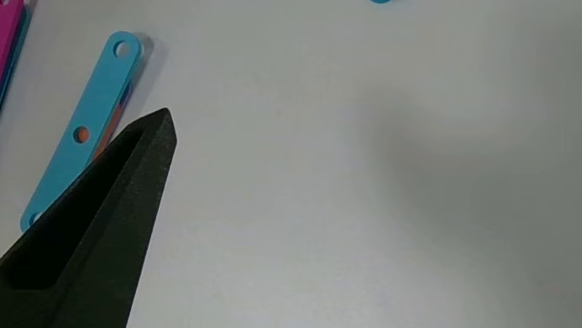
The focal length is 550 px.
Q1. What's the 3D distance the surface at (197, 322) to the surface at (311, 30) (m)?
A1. ~0.160 metres.

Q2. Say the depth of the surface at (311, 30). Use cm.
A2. ~28.4 centimetres.

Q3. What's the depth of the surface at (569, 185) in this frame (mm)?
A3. ~244 millimetres.

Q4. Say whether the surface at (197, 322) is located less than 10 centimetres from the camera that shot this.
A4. No.

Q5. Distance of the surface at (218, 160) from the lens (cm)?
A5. ~28.9 centimetres.

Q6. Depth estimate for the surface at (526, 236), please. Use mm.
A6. ~246 millimetres.

